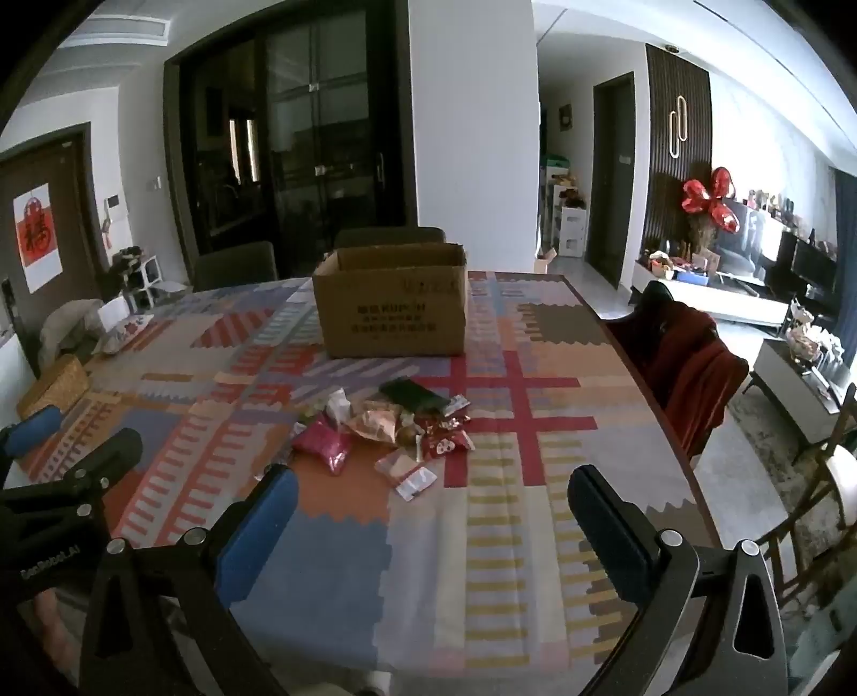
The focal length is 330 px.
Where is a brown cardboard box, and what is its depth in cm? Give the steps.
Location: (385, 300)
Opposite edges: (316, 301), (467, 298)
Apparent size = √((467 − 316)² + (301 − 298)²) = 151 px
True size ≈ 22.8 cm
Depth = focal length × true size ÷ apparent size = 330 × 22.8 ÷ 151 = 49.8 cm
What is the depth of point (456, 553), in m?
0.269
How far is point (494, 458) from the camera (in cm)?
36.3
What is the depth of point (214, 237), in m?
1.753
